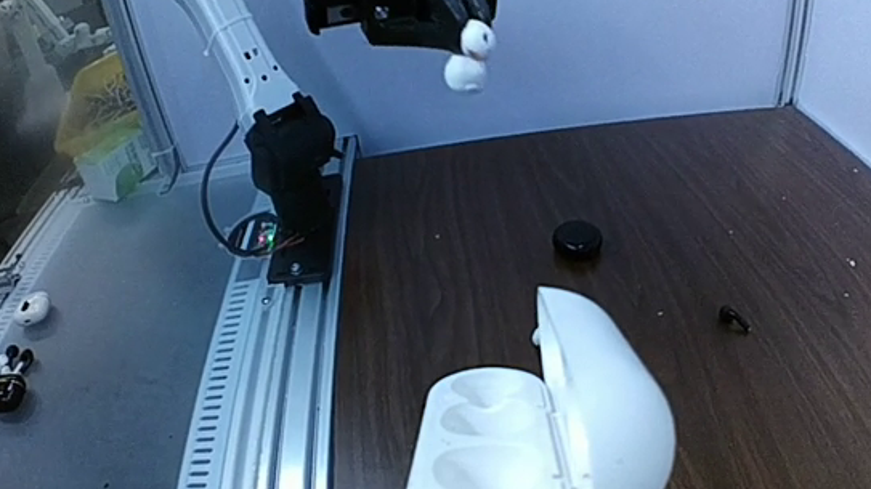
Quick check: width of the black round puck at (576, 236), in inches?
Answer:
1.9 in.
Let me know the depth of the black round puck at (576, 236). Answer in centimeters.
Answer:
53.5 cm.
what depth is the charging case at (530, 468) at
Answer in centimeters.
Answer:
7.2 cm.
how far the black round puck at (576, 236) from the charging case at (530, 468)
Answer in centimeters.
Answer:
47.2 cm.
